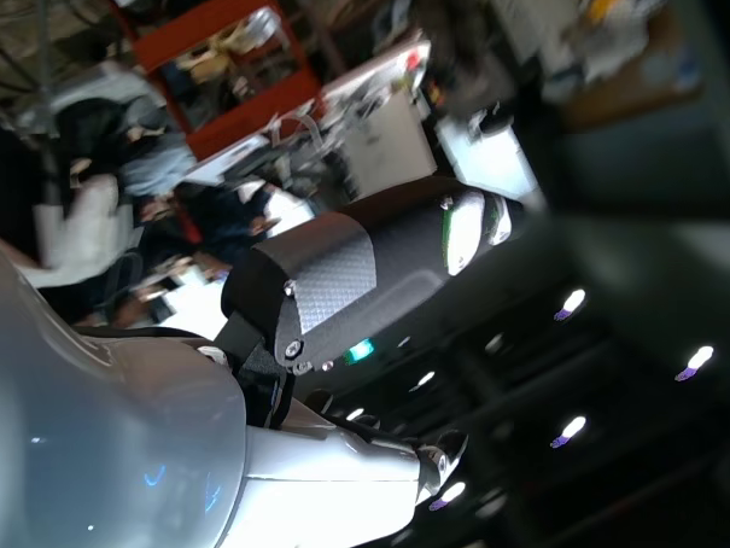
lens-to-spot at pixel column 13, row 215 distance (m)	1.34
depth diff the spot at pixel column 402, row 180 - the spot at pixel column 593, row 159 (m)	-2.50
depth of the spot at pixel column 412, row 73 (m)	1.87
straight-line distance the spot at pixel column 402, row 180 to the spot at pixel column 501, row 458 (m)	3.58
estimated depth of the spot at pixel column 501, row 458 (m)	4.56
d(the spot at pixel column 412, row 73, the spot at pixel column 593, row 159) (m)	3.23
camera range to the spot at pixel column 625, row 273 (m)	4.47
